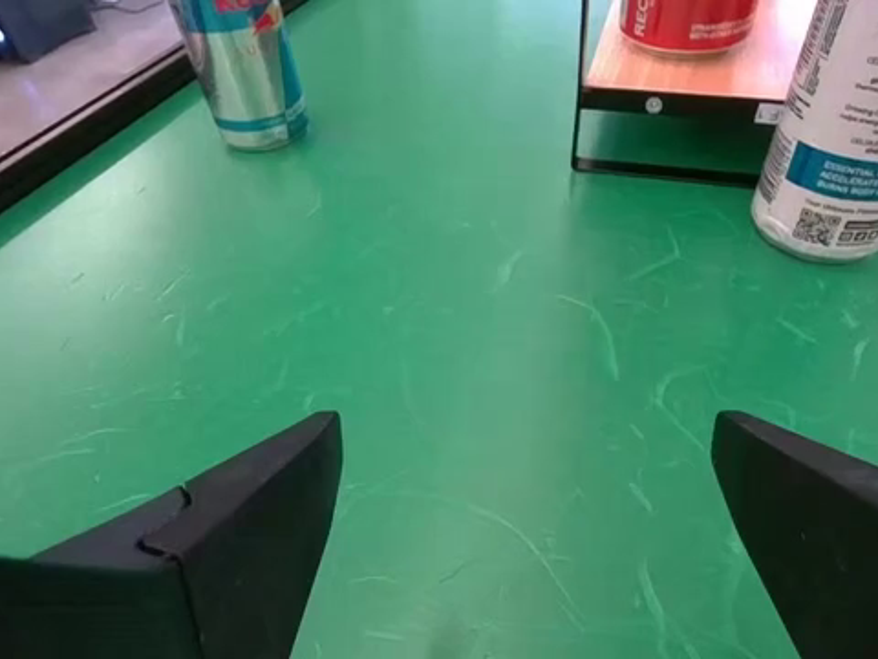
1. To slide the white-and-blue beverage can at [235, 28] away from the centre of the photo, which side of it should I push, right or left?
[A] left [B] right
B
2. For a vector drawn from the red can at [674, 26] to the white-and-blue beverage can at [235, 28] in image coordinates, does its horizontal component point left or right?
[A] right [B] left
B
